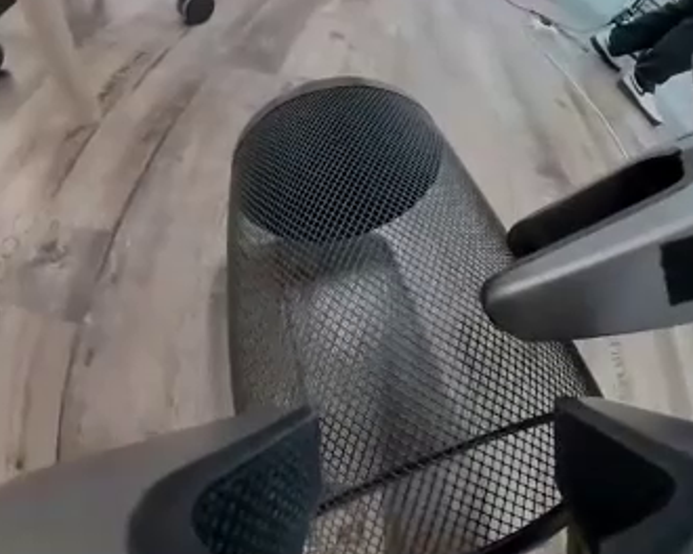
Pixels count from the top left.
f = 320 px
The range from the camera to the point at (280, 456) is 2.8in.
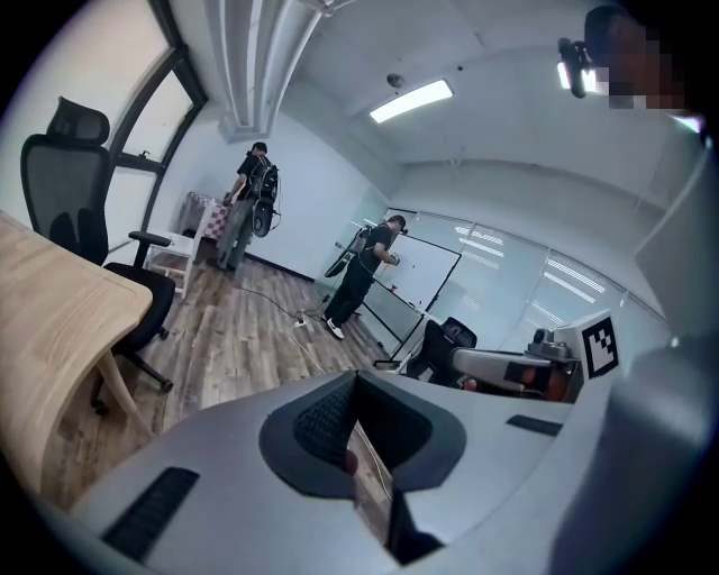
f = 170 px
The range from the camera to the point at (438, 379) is 48.1in.
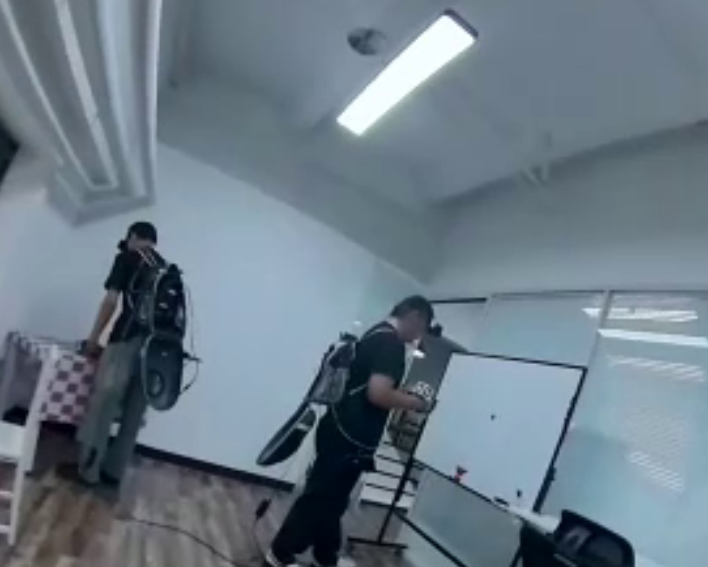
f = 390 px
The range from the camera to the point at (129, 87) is 63.5in.
